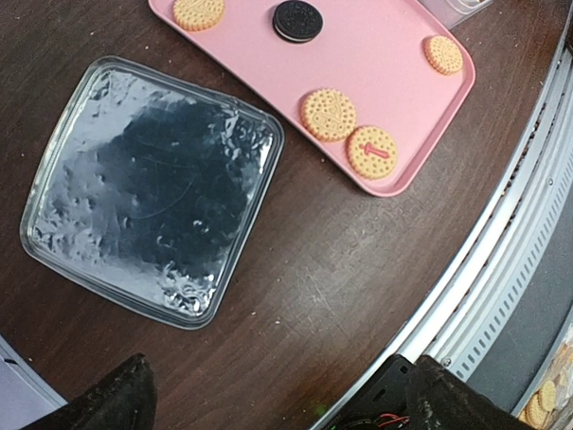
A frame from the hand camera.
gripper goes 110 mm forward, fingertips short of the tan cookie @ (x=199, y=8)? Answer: yes
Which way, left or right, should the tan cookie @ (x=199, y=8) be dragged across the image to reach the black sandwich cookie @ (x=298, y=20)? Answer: right
